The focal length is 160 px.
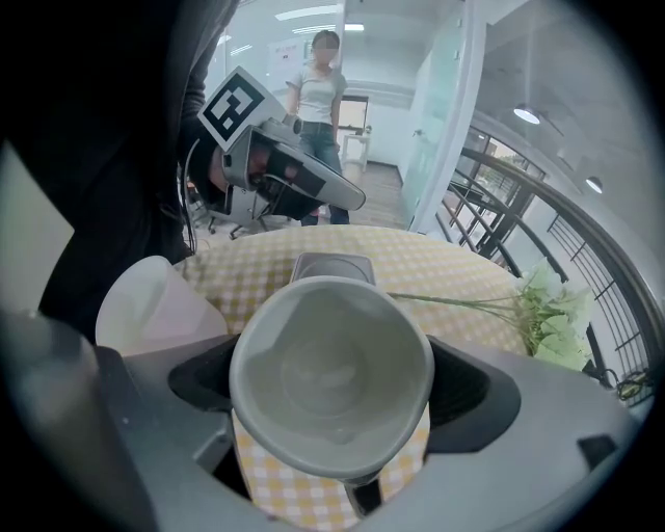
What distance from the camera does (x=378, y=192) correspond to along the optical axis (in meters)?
2.297

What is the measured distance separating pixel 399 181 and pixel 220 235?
125.10 inches

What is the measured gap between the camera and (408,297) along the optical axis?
0.174 meters

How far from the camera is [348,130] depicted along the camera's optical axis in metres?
2.932

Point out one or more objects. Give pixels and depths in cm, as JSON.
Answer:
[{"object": "cup", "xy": [330, 373], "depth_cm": 9.5}, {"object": "tray", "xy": [334, 269], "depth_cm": 17.7}]

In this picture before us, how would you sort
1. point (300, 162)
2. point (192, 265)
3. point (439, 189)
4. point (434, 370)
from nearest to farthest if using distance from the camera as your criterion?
1. point (434, 370)
2. point (300, 162)
3. point (192, 265)
4. point (439, 189)

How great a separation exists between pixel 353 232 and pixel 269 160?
0.555 ft

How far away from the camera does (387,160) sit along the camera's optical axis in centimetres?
331.0

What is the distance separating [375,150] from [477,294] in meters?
4.150

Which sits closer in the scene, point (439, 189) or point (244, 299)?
point (244, 299)

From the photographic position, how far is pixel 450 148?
0.869 m

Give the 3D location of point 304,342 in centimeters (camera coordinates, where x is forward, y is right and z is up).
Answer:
(9.7, -1.9, -5.3)

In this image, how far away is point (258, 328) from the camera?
73 millimetres

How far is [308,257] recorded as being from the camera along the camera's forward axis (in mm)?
189

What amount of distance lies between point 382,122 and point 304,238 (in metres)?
4.121

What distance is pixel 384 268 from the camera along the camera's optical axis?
20.5 cm

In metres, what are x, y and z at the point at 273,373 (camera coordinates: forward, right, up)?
(0.082, -0.037, -0.069)
